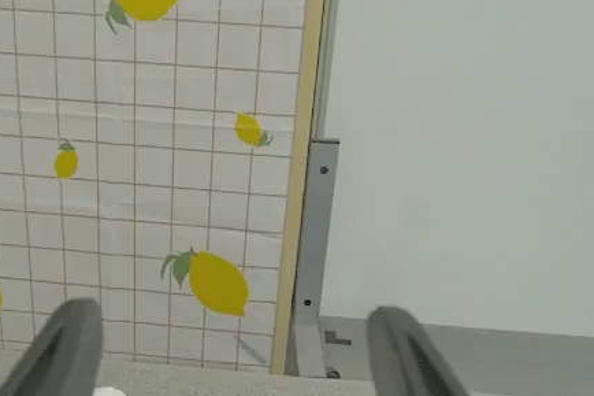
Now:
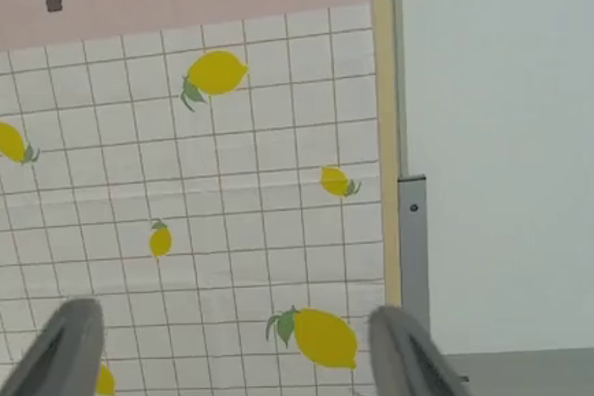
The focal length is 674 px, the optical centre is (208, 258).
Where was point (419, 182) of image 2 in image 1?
[332, 146]
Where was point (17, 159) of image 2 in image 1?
out of view
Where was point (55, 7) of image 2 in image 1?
out of view
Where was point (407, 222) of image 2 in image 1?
[314, 183]
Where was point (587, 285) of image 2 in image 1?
[471, 268]
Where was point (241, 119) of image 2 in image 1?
[164, 51]
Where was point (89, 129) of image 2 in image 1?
[5, 34]
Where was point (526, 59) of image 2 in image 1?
[450, 41]
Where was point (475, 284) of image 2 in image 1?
[369, 252]
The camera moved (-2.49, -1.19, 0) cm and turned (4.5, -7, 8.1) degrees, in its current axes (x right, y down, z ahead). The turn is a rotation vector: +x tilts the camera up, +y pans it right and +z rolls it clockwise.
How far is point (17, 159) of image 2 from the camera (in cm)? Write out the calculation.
Match in image 1: out of view, so can't triangulate
Estimated depth ≈ 90.8 cm
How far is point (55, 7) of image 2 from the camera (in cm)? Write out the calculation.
Match in image 1: out of view, so can't triangulate
Estimated depth ≈ 83.4 cm
